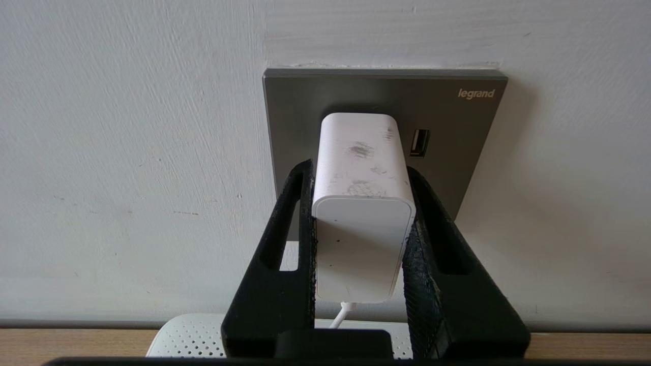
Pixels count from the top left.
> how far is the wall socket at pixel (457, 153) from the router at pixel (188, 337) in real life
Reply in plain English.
From the router at pixel (188, 337) to the wall socket at pixel (457, 153) it is 0.183 meters.
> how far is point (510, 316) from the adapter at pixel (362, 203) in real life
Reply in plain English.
From the adapter at pixel (362, 203) to point (510, 316) it is 0.044 meters.
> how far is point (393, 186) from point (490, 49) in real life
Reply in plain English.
From point (490, 49) to point (393, 186) it is 0.064 meters.
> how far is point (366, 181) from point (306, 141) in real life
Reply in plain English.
From point (306, 141) to point (366, 181) it is 0.042 meters.
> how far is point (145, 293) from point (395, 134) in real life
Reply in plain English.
From point (395, 134) to point (145, 293) it is 0.199 meters.
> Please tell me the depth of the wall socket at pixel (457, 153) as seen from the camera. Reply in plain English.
The wall socket at pixel (457, 153) appears at a camera distance of 0.134 meters.
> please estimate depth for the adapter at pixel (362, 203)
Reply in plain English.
From where the picture was taken, the adapter at pixel (362, 203) is about 0.094 meters away.
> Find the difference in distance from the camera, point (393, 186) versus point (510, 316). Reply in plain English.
Taking point (510, 316) as the reference, point (393, 186) is farther away by 0.026 meters.
